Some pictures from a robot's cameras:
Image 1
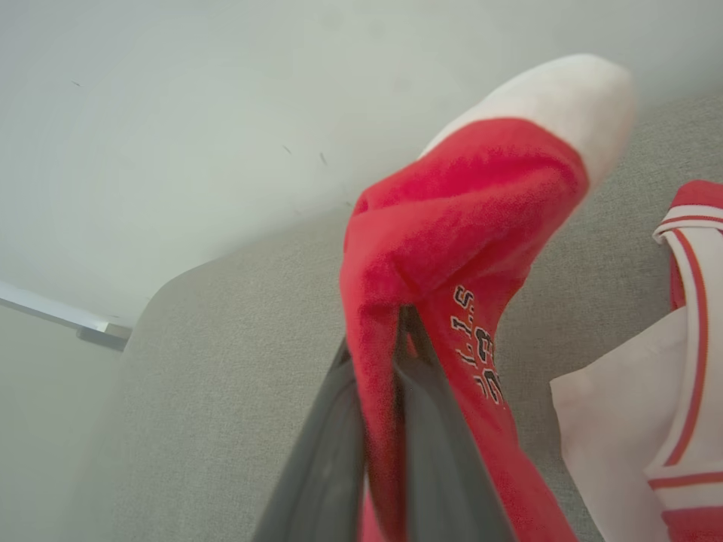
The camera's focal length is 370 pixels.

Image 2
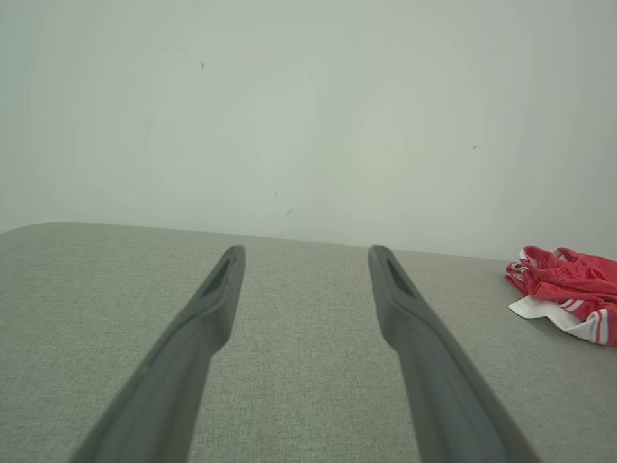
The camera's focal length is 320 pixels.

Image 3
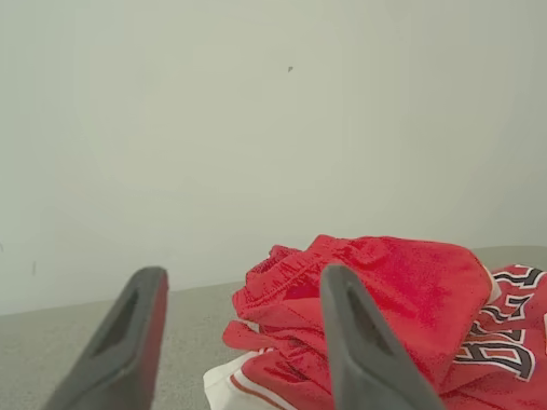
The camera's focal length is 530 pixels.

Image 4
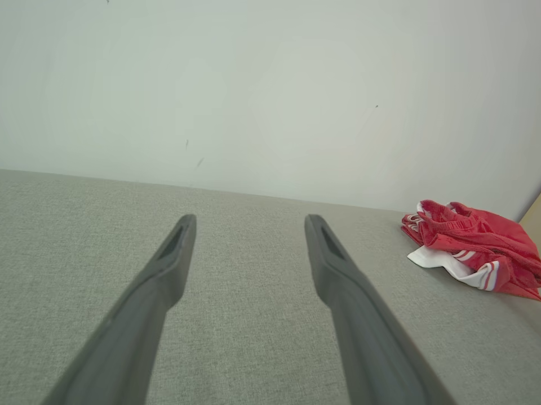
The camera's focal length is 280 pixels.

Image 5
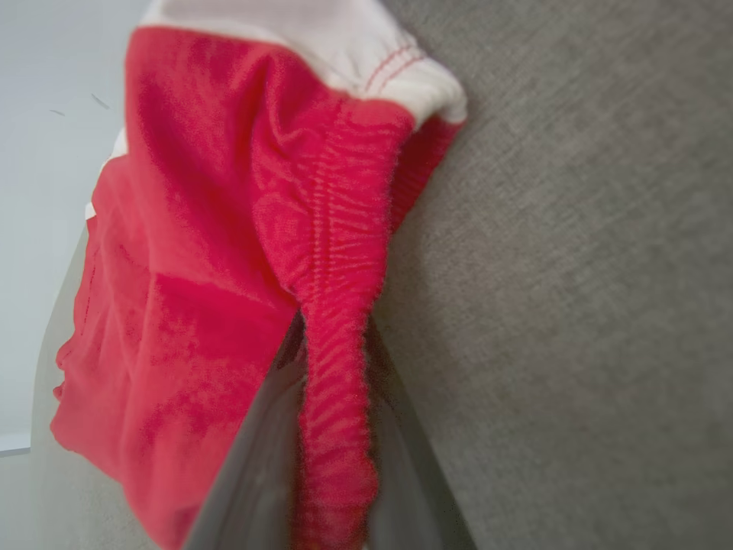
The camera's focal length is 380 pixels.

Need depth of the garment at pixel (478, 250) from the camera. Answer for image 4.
0.384 meters.
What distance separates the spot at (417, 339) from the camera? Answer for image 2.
0.070 meters.
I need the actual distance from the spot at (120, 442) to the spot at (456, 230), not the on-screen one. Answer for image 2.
0.780 meters.
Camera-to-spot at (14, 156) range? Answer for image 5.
0.430 meters.
